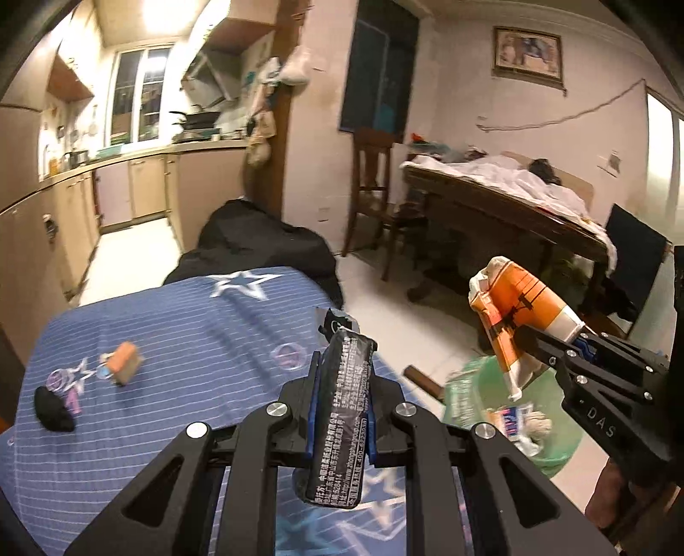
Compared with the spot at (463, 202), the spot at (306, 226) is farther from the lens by 2.7 feet.
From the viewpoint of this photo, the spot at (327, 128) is 4.5 feet away.
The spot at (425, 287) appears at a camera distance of 4.7 feet.
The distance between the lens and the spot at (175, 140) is 5.0 feet.
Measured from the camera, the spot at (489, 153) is 5.1 feet away.
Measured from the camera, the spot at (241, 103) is 5.1 feet away.
